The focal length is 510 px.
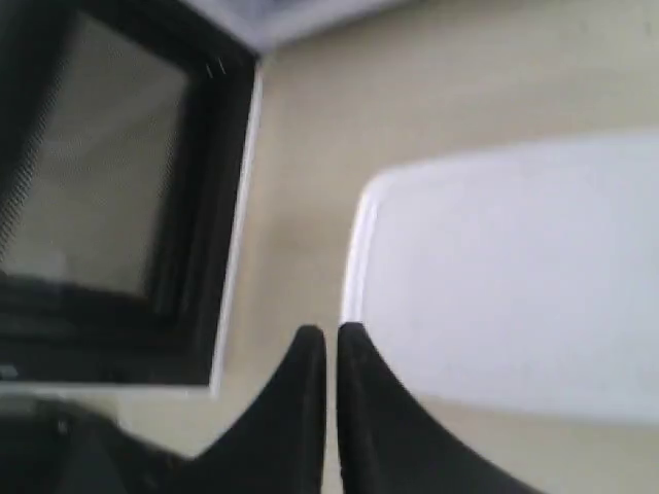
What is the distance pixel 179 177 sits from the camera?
0.453m

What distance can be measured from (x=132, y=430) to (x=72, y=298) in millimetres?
157

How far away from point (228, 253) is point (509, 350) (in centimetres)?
25.6

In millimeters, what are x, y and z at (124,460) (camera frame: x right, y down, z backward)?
(-175, 203, -441)

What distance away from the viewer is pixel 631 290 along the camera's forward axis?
0.811 feet

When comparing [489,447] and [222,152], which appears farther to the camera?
[222,152]

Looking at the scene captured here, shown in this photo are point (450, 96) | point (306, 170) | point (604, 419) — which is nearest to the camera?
point (604, 419)

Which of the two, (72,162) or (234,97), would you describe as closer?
(72,162)

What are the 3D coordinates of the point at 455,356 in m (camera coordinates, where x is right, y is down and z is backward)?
(0.073, 0.075, -0.290)

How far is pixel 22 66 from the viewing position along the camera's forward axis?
1.176 ft

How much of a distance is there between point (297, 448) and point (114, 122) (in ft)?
1.335

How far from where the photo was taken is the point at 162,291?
42.2 cm

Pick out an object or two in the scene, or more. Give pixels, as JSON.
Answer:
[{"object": "container", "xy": [514, 278]}]

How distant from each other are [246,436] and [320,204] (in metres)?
0.339

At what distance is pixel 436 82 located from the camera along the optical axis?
37.0 centimetres

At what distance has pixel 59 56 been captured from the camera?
1.275 ft

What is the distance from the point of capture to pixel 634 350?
238 mm

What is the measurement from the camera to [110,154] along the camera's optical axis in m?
0.413
